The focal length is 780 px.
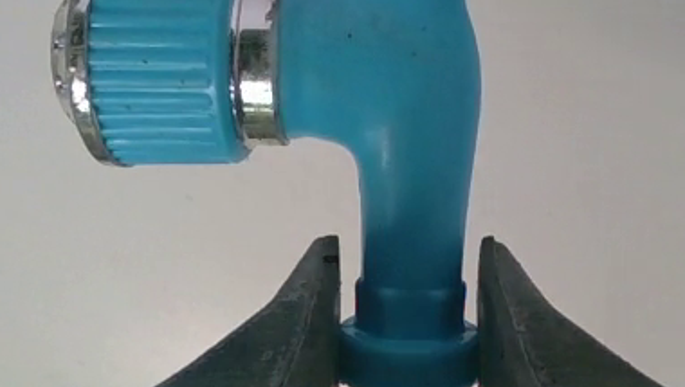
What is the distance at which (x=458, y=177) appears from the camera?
12.8cm

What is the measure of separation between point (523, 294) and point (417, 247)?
2.2 centimetres

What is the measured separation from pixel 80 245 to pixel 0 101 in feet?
0.266

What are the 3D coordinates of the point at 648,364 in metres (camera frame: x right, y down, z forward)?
(0.120, 0.067, 0.295)

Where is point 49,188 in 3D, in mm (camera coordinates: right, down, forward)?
(-136, -3, 382)

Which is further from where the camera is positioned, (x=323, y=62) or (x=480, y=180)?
(x=480, y=180)

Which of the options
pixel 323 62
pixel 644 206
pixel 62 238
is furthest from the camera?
pixel 62 238

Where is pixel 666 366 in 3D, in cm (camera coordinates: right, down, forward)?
(12.6, 6.7, 29.3)

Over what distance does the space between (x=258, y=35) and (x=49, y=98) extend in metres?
0.286

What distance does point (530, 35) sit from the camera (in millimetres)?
306

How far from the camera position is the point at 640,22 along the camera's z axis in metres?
0.292

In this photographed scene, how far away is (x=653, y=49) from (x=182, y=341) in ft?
0.782

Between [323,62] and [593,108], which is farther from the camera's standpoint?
[593,108]

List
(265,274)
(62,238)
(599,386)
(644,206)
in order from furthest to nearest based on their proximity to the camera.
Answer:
(62,238)
(265,274)
(644,206)
(599,386)

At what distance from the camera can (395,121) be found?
12.4cm

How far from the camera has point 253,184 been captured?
347 millimetres

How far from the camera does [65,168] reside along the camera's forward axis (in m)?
0.378

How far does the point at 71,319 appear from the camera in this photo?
1.247 ft

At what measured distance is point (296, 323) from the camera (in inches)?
4.06

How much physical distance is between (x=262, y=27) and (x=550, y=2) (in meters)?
0.210

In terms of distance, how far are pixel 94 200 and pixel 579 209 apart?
0.220 metres

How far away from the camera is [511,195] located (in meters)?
0.310

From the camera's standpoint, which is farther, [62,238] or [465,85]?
[62,238]
